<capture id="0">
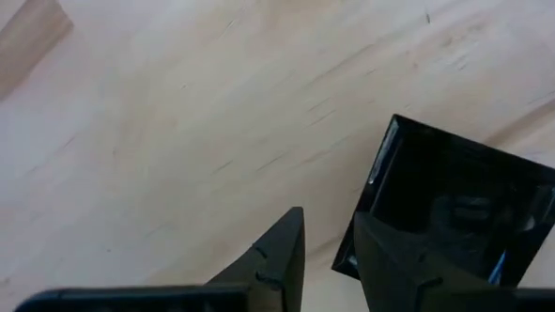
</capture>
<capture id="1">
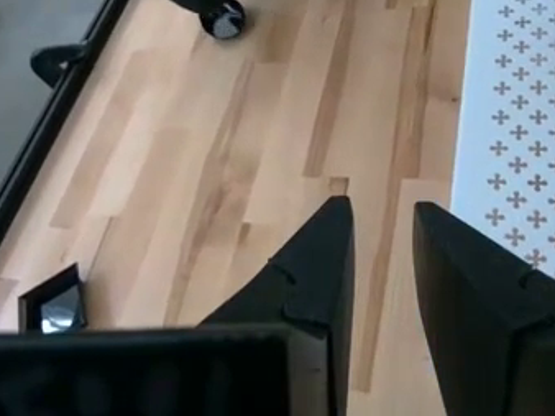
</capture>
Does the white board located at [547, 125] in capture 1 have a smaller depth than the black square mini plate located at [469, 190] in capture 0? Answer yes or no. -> No.
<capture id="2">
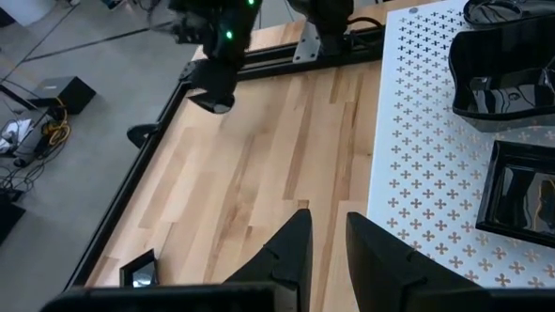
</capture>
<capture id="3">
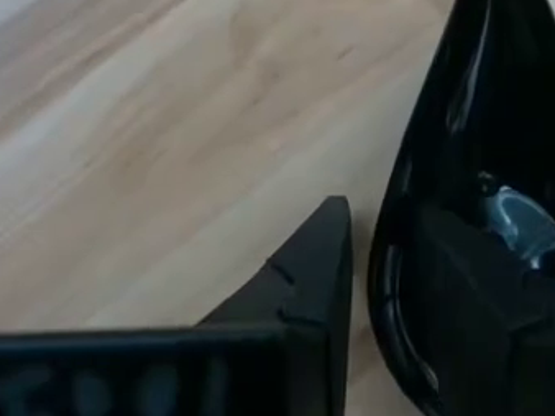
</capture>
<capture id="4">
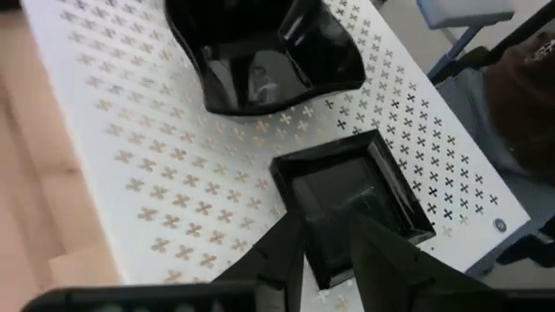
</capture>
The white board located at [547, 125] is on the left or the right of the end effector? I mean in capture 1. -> Right.
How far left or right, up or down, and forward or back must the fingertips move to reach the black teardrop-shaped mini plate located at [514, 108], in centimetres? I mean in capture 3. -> 2 centimeters to the right, 3 centimeters up, 1 centimeter back.
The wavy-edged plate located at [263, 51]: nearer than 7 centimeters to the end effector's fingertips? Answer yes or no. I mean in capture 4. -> No.
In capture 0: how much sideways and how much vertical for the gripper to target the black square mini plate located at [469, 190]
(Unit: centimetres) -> 5 centimeters to the right, 1 centimeter up.
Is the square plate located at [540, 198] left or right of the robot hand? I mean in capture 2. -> Right.
